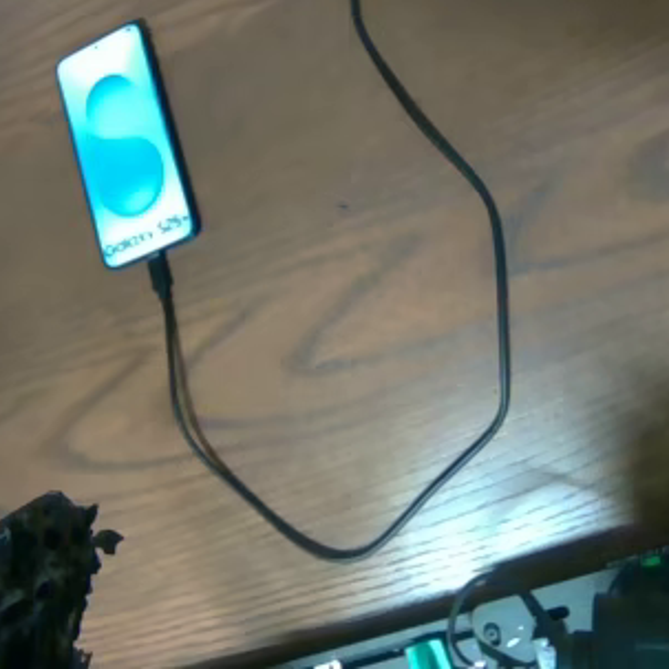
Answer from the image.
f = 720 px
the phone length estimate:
153 millimetres
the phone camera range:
485 millimetres
